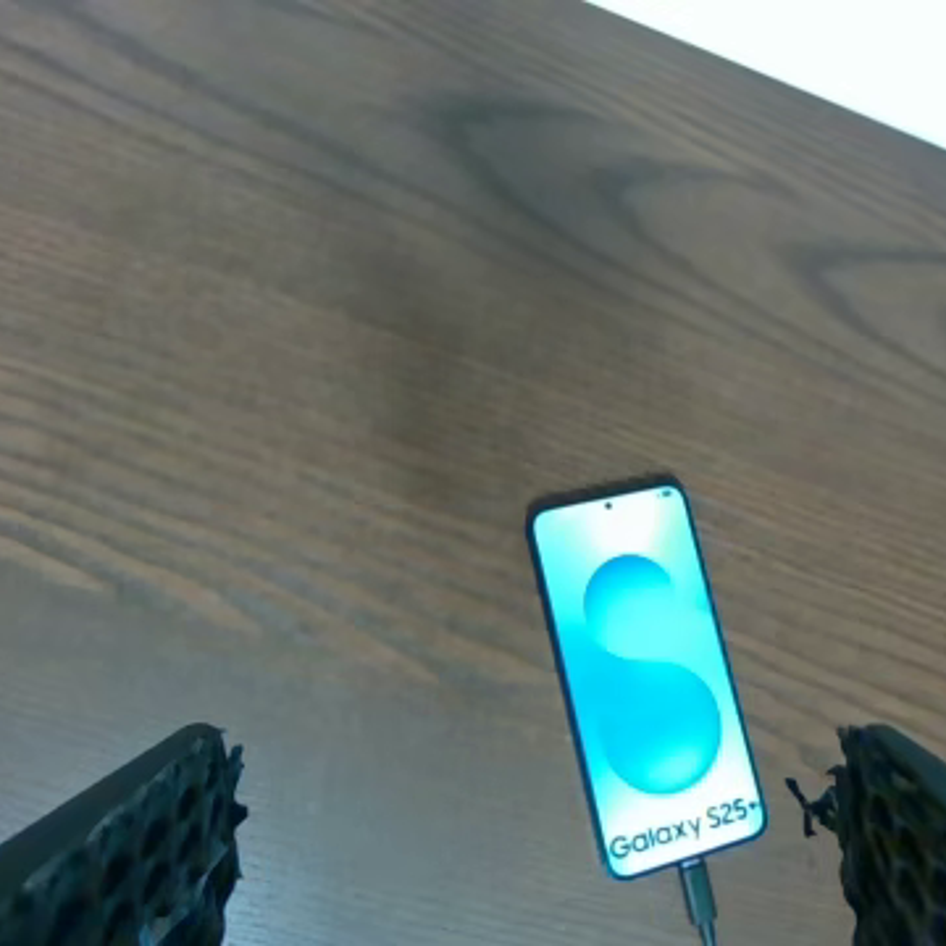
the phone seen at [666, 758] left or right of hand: right
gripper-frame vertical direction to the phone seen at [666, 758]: down
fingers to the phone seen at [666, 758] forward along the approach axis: 20 centimetres
